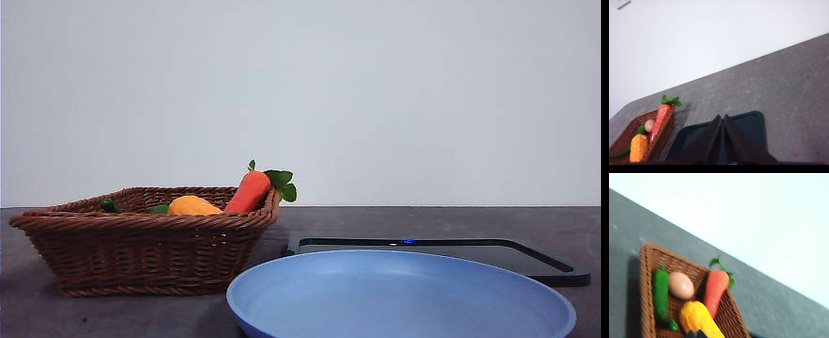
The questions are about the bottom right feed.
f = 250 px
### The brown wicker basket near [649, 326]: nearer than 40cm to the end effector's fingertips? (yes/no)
yes

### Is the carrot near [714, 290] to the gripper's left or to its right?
Right!

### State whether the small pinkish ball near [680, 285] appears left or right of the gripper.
left

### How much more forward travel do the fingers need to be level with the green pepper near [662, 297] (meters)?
About 0.242m.

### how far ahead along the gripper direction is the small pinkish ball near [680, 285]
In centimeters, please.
29.3cm in the pointing direction.

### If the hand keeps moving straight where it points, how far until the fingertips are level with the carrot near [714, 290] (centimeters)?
About 31.5cm, forward only.

